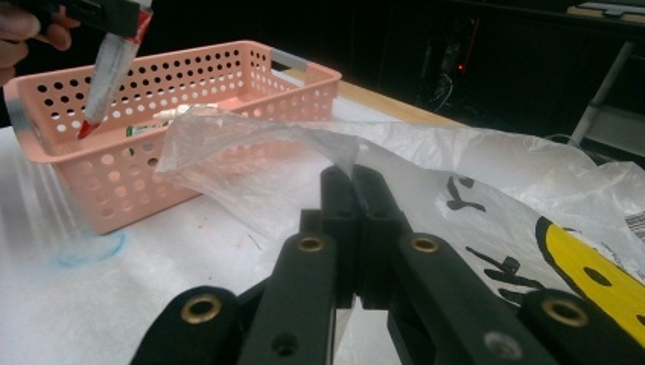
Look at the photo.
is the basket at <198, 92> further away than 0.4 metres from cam Yes
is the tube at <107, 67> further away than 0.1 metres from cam Yes
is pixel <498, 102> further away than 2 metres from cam No
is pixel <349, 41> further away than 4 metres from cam No
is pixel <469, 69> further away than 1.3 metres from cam Yes
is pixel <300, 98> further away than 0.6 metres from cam No
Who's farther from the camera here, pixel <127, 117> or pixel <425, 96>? It would be pixel <425, 96>.
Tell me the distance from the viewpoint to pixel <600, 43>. It's roughly 1.26 metres from the lens.
